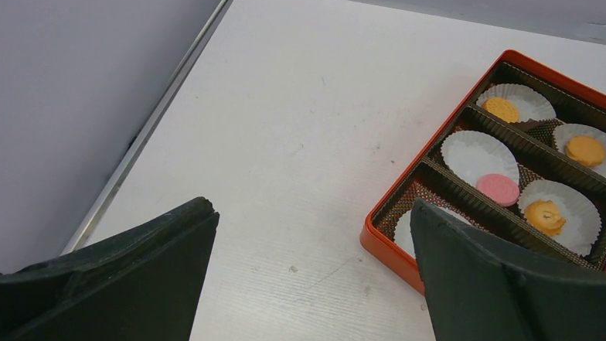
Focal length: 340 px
Counting pixel columns from the left edge, does the orange box @ x=583, y=107 come after the middle column? yes
Would a rightward sideways sweep of the gripper, in the camera's view, be the direction that could clip the pink cookie @ x=497, y=185? yes
To close the sideways distance to the paper cup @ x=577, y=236, should the arm shift right or left as seen by the wrist camera? right
